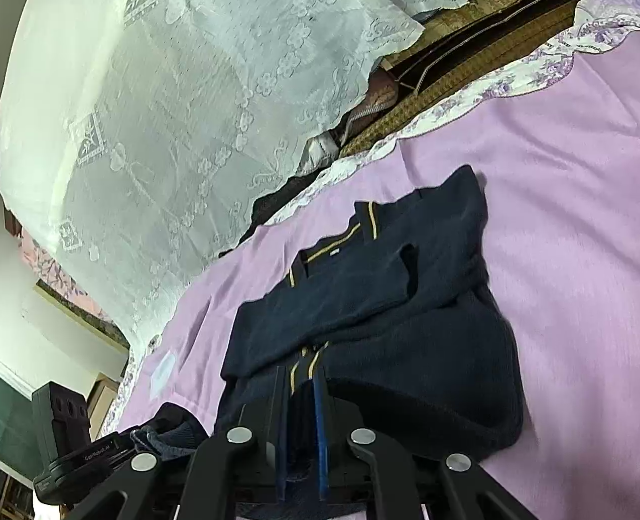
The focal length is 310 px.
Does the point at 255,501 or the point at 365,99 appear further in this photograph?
the point at 365,99

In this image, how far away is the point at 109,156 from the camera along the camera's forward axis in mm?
664

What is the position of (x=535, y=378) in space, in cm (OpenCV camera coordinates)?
(11.2, 5.6, 12.2)

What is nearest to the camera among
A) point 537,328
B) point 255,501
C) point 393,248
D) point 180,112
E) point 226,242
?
point 255,501

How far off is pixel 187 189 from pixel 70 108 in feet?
1.506

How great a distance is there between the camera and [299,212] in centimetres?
49.8

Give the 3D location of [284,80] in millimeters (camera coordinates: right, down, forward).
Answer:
(-58, -328, 491)

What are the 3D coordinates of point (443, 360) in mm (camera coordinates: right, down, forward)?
(74, 58, 166)

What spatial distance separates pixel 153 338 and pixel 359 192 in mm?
982

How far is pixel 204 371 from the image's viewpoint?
47.1 centimetres

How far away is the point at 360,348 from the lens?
0.225 meters

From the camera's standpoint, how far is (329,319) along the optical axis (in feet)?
0.897

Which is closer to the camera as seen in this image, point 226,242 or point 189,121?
point 189,121

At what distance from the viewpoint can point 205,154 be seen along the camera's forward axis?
2.154 ft

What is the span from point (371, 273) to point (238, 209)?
553 millimetres

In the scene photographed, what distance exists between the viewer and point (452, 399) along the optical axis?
146 mm

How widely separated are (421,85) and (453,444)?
0.534 m

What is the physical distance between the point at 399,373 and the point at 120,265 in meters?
1.049

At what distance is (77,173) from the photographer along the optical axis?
696 millimetres

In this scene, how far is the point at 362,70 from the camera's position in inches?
17.66

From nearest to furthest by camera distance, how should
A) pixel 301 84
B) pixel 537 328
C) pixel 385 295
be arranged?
1. pixel 537 328
2. pixel 385 295
3. pixel 301 84

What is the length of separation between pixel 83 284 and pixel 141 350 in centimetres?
39.2
